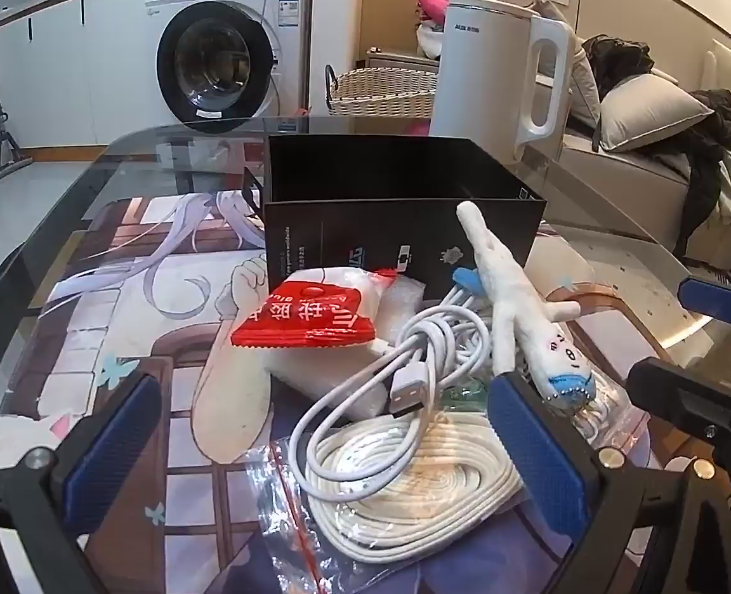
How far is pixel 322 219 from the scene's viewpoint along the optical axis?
20.0cm

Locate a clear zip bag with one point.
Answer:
(410, 487)

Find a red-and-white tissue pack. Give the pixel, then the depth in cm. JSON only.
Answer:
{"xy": [309, 325], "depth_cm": 16.0}

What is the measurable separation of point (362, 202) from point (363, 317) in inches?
2.72

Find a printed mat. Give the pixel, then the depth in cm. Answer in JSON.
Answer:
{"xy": [125, 322], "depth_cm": 21.0}

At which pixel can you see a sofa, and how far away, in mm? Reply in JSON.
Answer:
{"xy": [629, 175], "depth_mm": 1048}

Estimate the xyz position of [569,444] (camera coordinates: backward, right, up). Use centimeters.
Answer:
(-7.3, 4.5, -3.3)

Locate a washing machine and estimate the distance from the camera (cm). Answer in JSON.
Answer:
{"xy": [226, 42], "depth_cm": 110.1}

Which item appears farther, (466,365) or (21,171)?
(21,171)

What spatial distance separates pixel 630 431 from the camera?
16.2 centimetres

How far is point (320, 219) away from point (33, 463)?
17.2cm

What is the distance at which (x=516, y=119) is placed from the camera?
0.456 metres

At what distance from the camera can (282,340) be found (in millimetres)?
160

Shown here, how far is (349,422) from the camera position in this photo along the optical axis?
176mm

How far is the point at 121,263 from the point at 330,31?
3.860ft

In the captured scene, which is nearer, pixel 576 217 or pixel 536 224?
pixel 536 224

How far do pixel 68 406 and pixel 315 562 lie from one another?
0.147 meters

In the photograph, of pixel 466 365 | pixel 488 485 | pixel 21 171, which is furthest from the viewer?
pixel 21 171

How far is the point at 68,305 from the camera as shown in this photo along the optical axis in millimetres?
211

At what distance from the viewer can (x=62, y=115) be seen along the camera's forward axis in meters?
1.290

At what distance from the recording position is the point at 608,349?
0.766 ft

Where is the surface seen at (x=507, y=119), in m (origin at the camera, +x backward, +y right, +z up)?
(-0.456, 0.194, 0.229)
